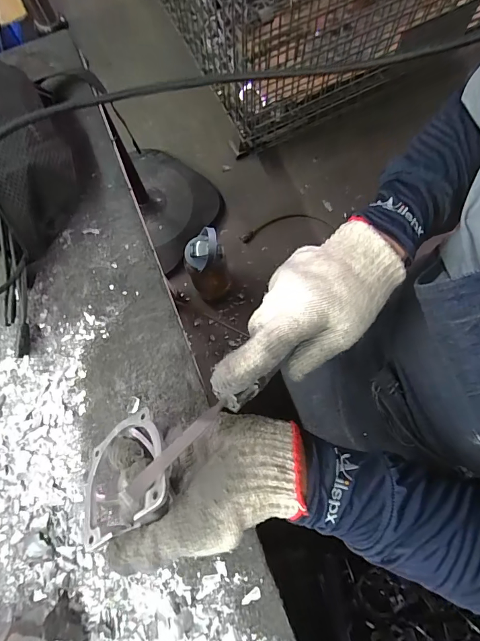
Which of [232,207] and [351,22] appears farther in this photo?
[232,207]

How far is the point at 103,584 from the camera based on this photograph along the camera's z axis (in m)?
0.34

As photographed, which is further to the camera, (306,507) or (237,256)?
(237,256)

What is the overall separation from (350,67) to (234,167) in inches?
18.73

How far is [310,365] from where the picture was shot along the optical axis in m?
0.32

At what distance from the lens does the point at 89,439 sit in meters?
0.37

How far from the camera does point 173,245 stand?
1237 mm

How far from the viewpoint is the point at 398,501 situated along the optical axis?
27.6cm

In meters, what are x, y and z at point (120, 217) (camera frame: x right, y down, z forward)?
(-0.137, -0.118, 0.429)

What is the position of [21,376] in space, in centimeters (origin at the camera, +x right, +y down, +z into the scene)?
(-22.7, 5.8, 38.9)

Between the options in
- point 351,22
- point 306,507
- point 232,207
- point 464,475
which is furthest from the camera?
point 232,207

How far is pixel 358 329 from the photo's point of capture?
31.4 cm

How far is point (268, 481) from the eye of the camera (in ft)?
0.83

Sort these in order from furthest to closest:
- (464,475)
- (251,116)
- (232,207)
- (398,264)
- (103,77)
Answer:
(103,77), (232,207), (251,116), (464,475), (398,264)

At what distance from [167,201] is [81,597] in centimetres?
113.9

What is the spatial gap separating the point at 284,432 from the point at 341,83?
1.30m

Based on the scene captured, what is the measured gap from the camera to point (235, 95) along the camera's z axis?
1.22 m

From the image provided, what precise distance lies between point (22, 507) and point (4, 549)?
0.129 ft

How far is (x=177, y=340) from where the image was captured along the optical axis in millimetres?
391

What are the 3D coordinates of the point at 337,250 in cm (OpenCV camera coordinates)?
(8.6, -6.2, 33.2)

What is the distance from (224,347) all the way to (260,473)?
94.2 centimetres

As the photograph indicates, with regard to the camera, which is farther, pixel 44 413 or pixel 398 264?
pixel 44 413

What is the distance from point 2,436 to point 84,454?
0.09 metres
